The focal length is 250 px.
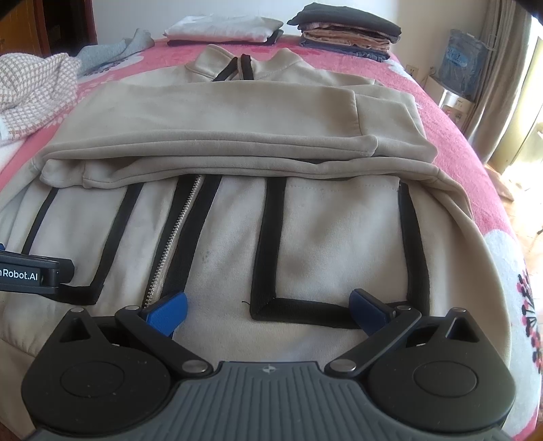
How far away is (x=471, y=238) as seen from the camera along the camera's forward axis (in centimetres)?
14.5

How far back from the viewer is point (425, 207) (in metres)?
0.18

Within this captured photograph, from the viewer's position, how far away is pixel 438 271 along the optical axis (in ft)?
0.46

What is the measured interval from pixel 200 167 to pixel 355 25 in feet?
1.85

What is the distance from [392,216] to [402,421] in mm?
159

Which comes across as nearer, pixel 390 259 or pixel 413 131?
pixel 390 259

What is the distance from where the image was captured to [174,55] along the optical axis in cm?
43.7

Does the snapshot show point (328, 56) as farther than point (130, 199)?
Yes

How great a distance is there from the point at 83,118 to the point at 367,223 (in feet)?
1.07

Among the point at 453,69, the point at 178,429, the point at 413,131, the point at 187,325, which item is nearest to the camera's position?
the point at 178,429

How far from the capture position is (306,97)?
0.25 metres

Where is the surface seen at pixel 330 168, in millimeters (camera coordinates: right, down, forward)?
(48, -50, 191)

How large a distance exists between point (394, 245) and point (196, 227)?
0.454ft

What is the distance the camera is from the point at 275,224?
0.565 feet

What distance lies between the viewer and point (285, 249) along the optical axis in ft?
0.52

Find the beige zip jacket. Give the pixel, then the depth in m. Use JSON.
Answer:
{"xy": [210, 237], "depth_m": 0.168}

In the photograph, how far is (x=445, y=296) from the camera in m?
0.13

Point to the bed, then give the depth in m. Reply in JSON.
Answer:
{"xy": [452, 148], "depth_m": 0.253}

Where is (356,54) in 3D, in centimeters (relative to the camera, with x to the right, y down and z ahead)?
(22.1, -45.3, 49.8)

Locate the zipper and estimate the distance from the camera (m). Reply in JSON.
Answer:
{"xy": [169, 251], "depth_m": 0.160}
